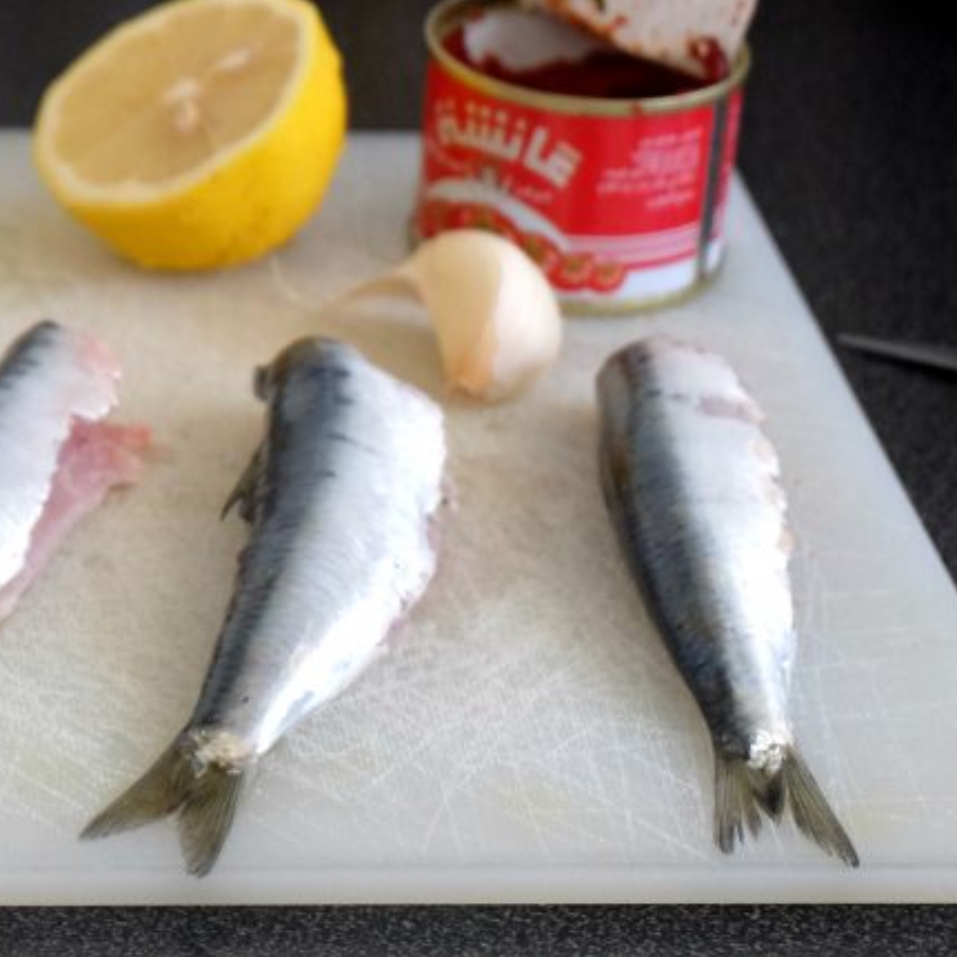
narrower than 90 millimetres, the tomato paste can at pixel <578, 169>? Answer: Yes.
Grasp planning: width of the peeled garlic? [mm] Answer: Roughly 21 millimetres.
What's the distance to the peeled garlic from the camera position? [mm] Answer: Roughly 765 millimetres.
